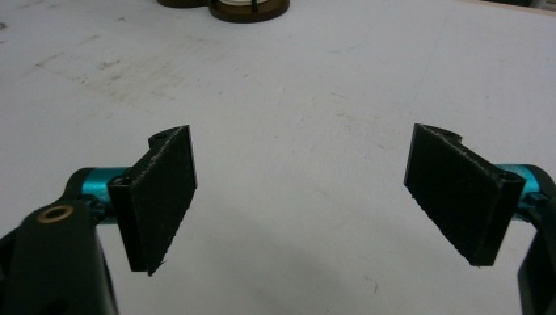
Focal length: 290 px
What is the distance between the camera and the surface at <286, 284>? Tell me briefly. The camera sees the surface at <286, 284> at a depth of 14.5 cm.
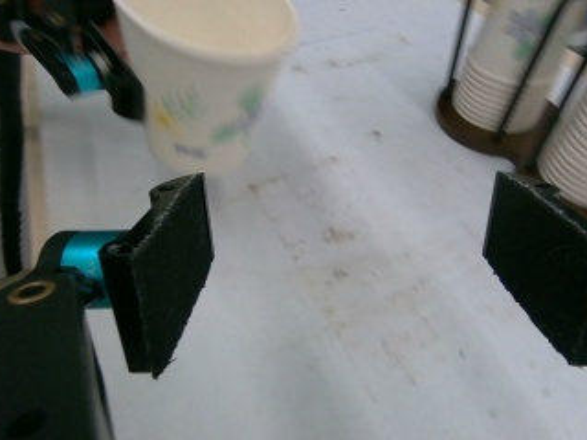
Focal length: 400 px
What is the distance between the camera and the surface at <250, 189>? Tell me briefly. The camera sees the surface at <250, 189> at a depth of 29.9 cm.
